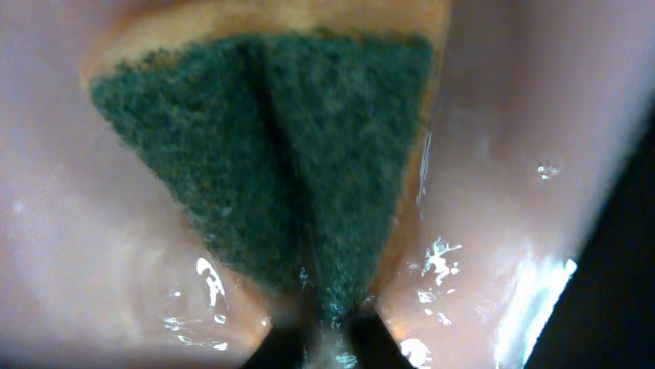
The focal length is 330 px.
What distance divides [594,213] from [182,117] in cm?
10.3

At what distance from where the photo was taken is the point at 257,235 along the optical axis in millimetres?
80

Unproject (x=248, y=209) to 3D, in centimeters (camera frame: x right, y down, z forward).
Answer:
(-1.9, 0.6, 7.7)

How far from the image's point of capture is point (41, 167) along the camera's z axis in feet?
0.250

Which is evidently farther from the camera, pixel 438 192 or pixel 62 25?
pixel 438 192

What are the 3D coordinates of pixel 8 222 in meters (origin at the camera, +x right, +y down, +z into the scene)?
(-0.081, 0.010, 0.083)

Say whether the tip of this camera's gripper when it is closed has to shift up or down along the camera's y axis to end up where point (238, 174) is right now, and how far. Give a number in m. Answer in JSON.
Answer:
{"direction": "up", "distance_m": 0.036}

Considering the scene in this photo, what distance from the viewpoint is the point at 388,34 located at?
6.5 centimetres

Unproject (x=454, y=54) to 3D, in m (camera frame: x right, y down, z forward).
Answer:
(0.026, -0.027, 0.069)

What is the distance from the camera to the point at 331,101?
0.067 m

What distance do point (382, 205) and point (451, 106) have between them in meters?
0.027

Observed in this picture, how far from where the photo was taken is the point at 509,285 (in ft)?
0.327

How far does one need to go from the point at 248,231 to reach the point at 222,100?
0.031m

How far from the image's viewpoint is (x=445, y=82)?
0.071 meters

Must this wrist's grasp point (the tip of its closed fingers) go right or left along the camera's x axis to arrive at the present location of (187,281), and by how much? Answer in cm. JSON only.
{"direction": "left", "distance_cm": 3.9}

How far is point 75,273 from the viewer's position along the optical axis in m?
0.090

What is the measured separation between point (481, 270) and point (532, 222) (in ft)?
0.064

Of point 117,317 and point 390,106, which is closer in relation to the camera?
point 390,106

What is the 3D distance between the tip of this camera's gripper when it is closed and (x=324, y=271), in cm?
1.8

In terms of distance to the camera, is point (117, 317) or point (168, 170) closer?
point (168, 170)

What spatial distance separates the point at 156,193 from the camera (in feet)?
0.261

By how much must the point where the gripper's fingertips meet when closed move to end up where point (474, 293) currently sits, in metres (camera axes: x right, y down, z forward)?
(0.045, -0.001, 0.006)

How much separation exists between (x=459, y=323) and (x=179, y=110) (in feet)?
0.332

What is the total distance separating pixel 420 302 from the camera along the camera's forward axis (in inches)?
4.01

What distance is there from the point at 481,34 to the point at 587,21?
2.1 cm
